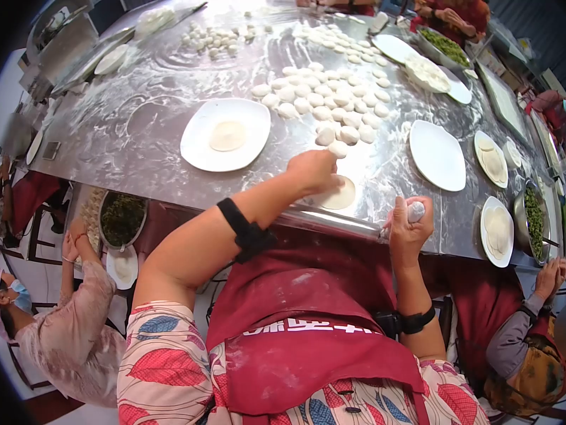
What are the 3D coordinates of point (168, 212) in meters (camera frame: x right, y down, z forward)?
(-0.506, -0.003, 0.858)

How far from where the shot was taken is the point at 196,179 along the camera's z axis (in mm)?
397

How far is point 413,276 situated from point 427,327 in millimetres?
107

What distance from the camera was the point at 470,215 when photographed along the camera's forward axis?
1.272 ft

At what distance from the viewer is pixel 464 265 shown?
0.56 m

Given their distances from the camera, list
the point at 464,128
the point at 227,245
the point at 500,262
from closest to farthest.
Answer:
the point at 227,245 → the point at 500,262 → the point at 464,128

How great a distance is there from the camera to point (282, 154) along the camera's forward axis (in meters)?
0.41

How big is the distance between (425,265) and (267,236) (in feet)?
2.32

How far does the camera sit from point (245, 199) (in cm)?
26.8

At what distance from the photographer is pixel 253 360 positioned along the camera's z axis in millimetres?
196

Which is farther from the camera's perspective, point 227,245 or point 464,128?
point 464,128

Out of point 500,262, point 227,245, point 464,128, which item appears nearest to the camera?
point 227,245

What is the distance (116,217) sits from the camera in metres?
0.60

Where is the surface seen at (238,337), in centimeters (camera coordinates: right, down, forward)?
(-6.1, 16.2, 24.7)

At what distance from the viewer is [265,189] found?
272mm

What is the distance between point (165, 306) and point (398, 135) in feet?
1.75

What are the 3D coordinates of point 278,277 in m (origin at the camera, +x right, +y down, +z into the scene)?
(-0.010, 0.117, 0.376)

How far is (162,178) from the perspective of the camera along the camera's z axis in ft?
1.31

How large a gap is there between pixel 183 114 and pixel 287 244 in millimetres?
384

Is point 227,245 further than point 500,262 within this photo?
No

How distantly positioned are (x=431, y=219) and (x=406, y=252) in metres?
0.06

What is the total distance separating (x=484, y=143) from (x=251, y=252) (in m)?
0.73

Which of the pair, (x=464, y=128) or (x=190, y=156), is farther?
(x=464, y=128)
